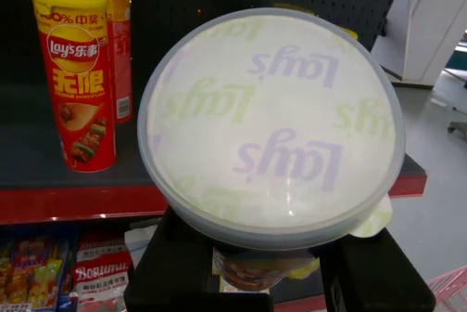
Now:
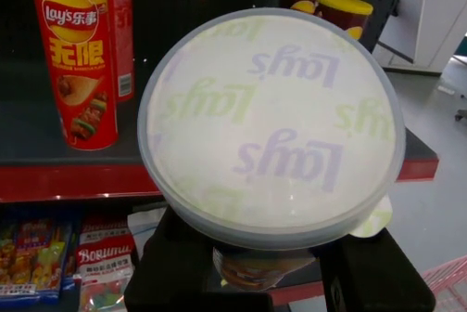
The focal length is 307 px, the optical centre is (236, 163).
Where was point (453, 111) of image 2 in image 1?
[446, 124]
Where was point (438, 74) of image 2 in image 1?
[430, 87]
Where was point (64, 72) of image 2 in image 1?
[66, 100]
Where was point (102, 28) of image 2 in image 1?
[102, 59]
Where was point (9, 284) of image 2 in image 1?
[6, 303]
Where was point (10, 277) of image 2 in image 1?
[7, 296]
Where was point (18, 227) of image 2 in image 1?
[16, 245]
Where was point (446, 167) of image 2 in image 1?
[440, 179]
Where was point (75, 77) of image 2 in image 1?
[76, 104]
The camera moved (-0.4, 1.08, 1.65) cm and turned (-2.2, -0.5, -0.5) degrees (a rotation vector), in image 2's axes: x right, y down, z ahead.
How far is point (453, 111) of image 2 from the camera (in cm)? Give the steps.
In image 1: (446, 124)
Lens distortion: small
With the camera's turn undone = (446, 124) rotated by (2.2, 0.5, 0.5) degrees = (452, 114)
Parallax in y = 114 - 111 = 3 px, too small to triangulate
Estimated depth ≈ 304.0 cm
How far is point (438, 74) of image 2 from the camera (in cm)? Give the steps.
In image 1: (430, 87)
Lens distortion: small
With the camera's turn undone = (430, 87) rotated by (2.2, 0.5, 0.5) degrees = (437, 76)
Parallax in y = 76 - 74 = 2 px, too small to triangulate
Estimated depth ≈ 379.0 cm
